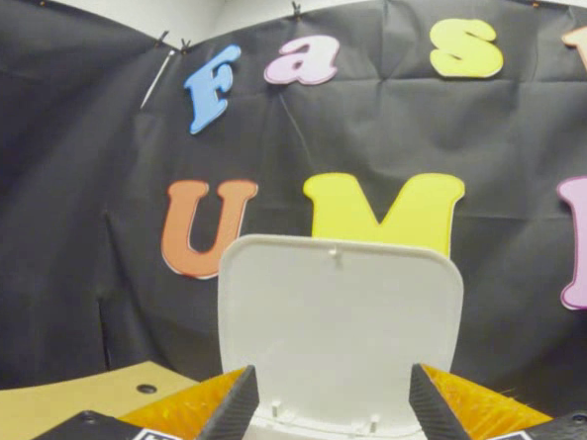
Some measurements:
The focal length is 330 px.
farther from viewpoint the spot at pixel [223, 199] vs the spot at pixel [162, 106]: The spot at pixel [162, 106]
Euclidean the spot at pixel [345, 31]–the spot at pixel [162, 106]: 76.0 cm
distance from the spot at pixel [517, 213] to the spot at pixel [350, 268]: 47.8 cm
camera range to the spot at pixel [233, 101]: 92.1 cm
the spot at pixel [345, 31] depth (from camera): 80.9 cm
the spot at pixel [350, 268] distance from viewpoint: 22.4 cm
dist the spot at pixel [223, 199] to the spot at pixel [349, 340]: 67.0 cm
